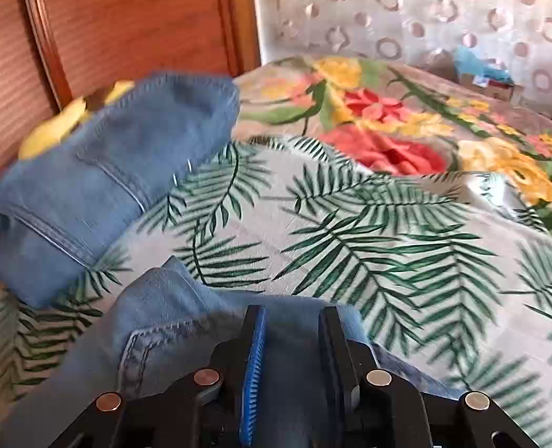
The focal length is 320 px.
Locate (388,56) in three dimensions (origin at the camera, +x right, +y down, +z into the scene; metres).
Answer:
(0.617, -0.949, 1.623)

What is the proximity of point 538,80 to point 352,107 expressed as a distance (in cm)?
122.3

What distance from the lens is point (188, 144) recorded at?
0.307m

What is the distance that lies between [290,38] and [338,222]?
197.5 cm

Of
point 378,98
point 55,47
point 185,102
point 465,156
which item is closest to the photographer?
point 185,102

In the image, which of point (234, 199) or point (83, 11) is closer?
point (234, 199)

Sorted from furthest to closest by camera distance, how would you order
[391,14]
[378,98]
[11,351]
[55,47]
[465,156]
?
[391,14] → [378,98] → [465,156] → [55,47] → [11,351]

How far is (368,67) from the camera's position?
1092 millimetres

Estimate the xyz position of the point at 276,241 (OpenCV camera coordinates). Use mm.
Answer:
(1, 14, 266)

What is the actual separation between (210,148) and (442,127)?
0.796 metres

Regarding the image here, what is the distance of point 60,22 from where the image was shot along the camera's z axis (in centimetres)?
55.1

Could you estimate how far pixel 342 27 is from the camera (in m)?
1.650

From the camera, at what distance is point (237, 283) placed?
0.787ft

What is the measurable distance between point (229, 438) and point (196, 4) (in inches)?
45.94

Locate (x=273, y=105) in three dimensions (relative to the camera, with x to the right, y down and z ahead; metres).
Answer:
(-0.010, -0.331, 0.888)

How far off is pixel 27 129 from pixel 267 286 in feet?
2.389

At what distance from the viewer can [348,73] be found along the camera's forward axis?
1052mm

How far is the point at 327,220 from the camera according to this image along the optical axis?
28.2cm

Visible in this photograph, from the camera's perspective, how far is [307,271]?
244 mm

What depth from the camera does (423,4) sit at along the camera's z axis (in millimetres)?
1326

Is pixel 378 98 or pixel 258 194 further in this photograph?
pixel 378 98

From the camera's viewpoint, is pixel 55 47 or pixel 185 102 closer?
pixel 185 102

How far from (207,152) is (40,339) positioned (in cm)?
23.8
